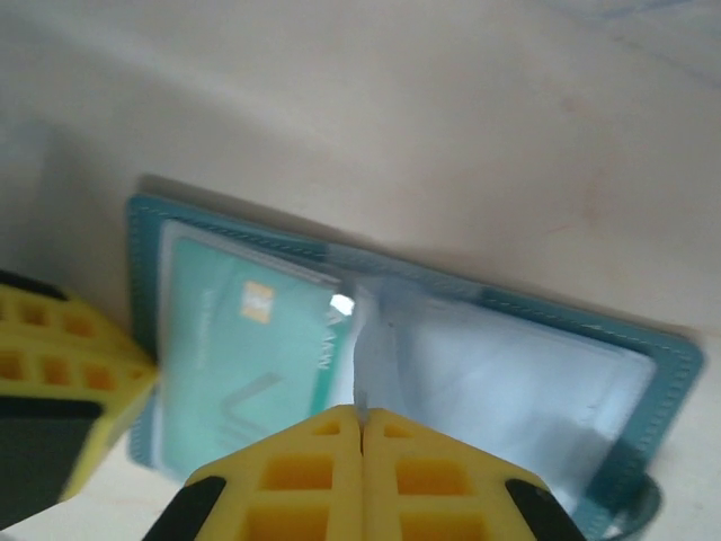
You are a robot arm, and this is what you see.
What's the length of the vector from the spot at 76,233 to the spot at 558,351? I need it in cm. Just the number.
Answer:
14.7
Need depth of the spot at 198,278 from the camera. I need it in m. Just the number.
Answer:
0.127
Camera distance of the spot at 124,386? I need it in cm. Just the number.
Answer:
12.6
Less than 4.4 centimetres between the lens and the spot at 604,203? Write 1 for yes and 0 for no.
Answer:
0
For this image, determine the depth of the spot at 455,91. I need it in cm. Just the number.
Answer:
10.3
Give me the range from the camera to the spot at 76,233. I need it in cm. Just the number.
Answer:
13.8
